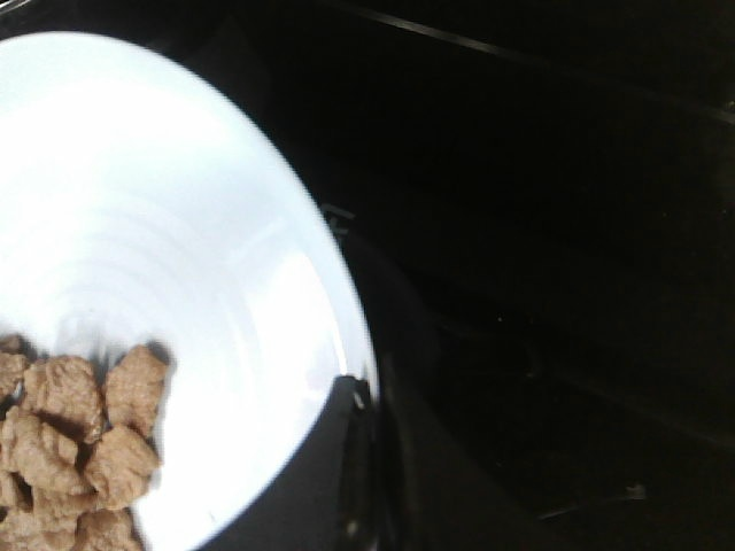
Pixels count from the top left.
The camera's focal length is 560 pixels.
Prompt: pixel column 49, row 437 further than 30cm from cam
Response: No.

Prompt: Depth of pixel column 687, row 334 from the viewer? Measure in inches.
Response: Roughly 7.0in.

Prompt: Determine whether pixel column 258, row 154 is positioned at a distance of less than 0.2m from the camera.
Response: Yes.

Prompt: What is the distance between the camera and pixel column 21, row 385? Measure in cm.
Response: Maybe 15.5cm.

